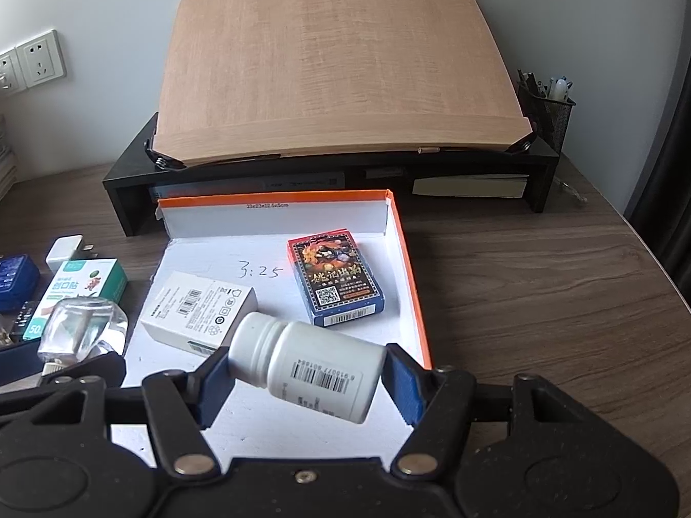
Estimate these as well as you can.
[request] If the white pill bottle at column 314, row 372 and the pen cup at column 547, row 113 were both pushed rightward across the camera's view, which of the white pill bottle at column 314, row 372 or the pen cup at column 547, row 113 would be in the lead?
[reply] the pen cup
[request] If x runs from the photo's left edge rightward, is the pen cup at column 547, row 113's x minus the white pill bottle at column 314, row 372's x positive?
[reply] yes
